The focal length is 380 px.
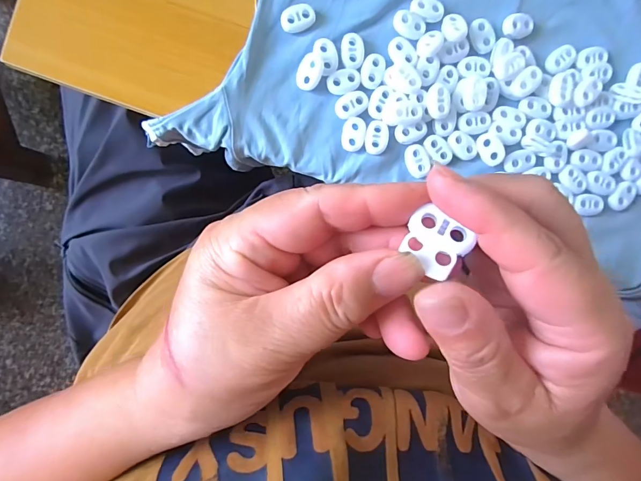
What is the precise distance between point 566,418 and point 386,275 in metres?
0.083

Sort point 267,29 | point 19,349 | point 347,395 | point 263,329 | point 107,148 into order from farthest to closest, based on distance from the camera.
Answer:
point 19,349 > point 107,148 > point 267,29 > point 347,395 > point 263,329

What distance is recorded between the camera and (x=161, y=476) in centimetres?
15.9

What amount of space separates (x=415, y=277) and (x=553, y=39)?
0.250m

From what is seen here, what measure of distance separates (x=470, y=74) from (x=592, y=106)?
0.092 metres

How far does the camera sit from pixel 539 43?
275mm

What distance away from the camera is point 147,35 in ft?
0.778

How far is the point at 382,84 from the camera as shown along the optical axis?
0.256 meters

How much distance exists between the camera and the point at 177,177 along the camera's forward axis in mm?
308

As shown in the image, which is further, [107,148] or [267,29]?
[107,148]

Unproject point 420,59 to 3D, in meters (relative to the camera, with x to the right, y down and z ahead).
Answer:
(0.066, -0.120, 0.257)

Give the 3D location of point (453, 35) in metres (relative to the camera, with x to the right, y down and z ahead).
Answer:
(0.086, -0.134, 0.255)

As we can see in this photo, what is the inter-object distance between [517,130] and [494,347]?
7.72 inches

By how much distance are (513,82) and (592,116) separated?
65mm

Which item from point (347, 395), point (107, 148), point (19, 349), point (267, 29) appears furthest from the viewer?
point (19, 349)

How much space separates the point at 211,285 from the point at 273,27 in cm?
19.0

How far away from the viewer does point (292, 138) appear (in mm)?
250

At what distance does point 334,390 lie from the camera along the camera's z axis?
182mm

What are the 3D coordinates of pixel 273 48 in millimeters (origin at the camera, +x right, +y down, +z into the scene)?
(-31, -124, 245)

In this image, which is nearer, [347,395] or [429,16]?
[347,395]

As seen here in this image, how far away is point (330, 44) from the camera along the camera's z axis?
0.248m

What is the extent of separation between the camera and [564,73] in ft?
0.891

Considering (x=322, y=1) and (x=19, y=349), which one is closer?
(x=322, y=1)
